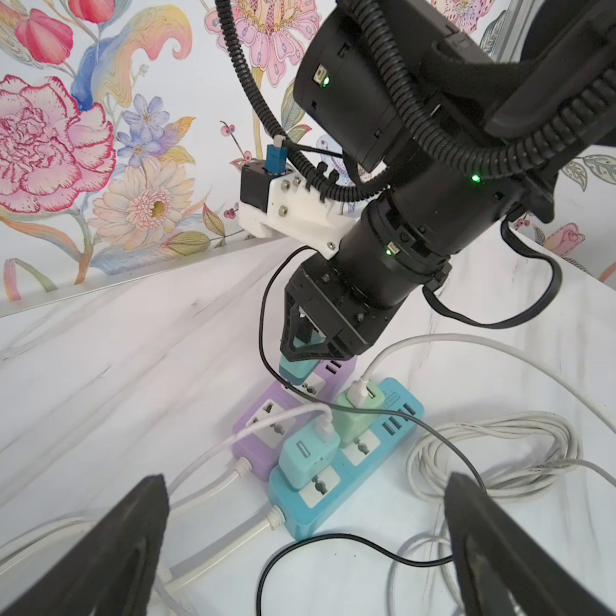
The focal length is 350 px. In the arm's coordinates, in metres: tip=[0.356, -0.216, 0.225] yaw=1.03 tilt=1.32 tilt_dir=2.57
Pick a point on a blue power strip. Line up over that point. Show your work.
Blue power strip: at (300, 517)
Going straight down, the gripper lands: below the image
Error right in the image ≈ 0.013 m
Error up in the image ≈ 0.054 m
Image right, in the arm's axes = (cos(yaw), sin(yaw)) = (cos(1.03), sin(1.03)) = (0.515, 0.857)
Image up, in the arm's axes = (-sin(yaw), cos(yaw)) = (-0.857, 0.515)
Move = error right × image right + error up × image up = 0.013 × (0.515, 0.857) + 0.054 × (-0.857, 0.515) = (-0.040, 0.039) m
New position = tip + move = (0.356, -0.216) + (-0.040, 0.039) = (0.316, -0.177) m
Distance to move = √((-0.040)² + 0.039²) = 0.056 m
Already lined up (within 0.02 m)? 0.056 ≥ 0.02, so no
